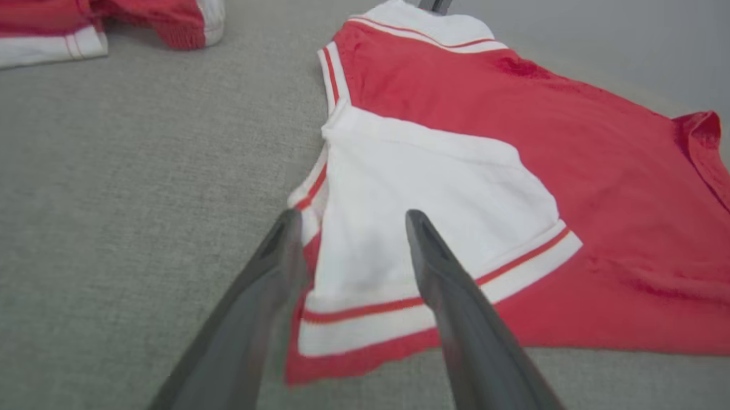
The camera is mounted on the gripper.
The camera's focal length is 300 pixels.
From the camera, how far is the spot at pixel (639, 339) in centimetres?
About 15.5 centimeters
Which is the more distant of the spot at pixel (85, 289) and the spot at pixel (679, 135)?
The spot at pixel (679, 135)
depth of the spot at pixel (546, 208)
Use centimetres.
About 17.4 centimeters
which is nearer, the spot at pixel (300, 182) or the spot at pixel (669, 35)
The spot at pixel (300, 182)
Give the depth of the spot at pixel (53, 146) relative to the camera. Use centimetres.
About 13.6 centimeters
